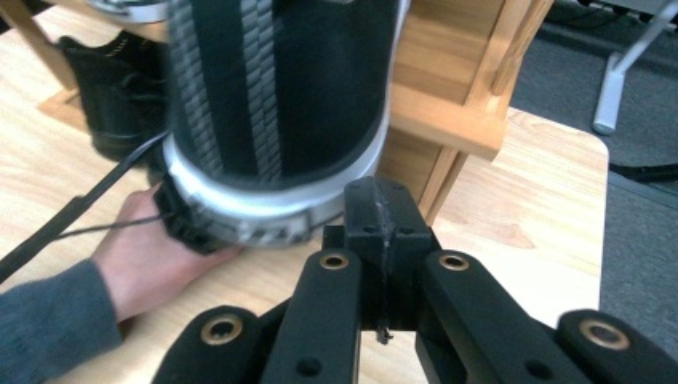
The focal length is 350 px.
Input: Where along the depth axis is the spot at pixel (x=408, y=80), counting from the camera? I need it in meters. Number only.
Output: 0.183
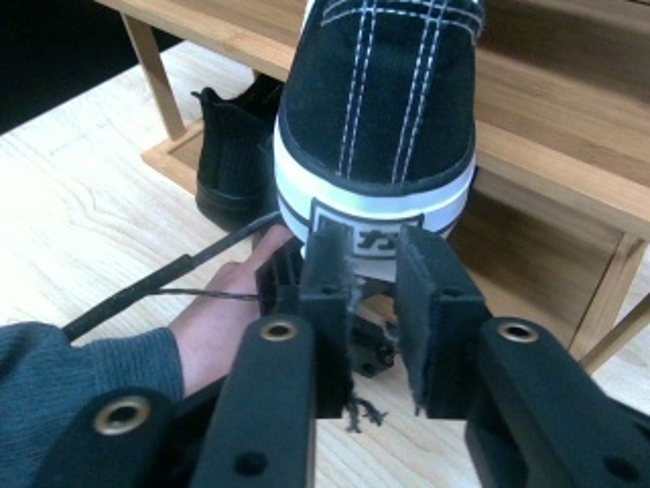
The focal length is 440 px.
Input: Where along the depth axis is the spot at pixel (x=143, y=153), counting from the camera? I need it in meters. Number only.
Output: 0.494
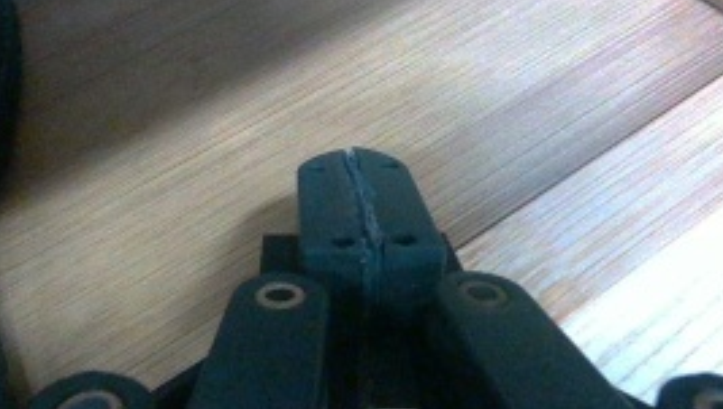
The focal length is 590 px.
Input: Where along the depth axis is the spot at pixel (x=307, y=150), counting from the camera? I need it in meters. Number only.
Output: 0.126
